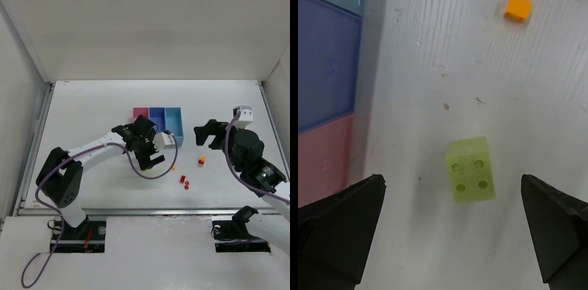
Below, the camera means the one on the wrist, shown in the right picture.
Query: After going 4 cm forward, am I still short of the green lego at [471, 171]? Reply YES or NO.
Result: NO
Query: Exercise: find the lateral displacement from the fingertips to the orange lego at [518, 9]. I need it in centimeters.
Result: right by 4.5
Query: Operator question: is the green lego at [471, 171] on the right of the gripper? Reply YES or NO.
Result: YES
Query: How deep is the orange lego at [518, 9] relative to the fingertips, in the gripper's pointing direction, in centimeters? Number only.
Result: 9.6
